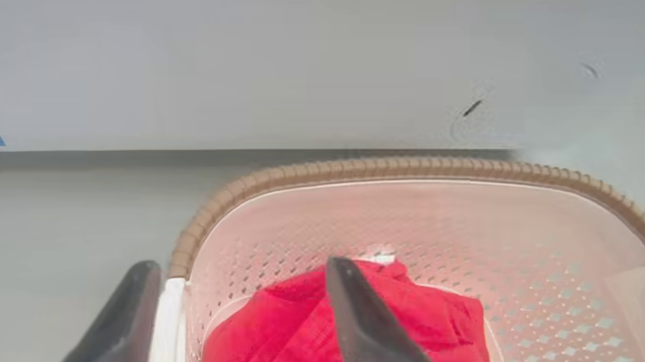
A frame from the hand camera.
[request] Compute the norm of the vector from the spot at pixel column 59, row 312 to the spot at pixel column 242, row 262. [centimetres] Number only.
[reply] 14.7
[request] Point to a red garment.
[reply] column 286, row 359
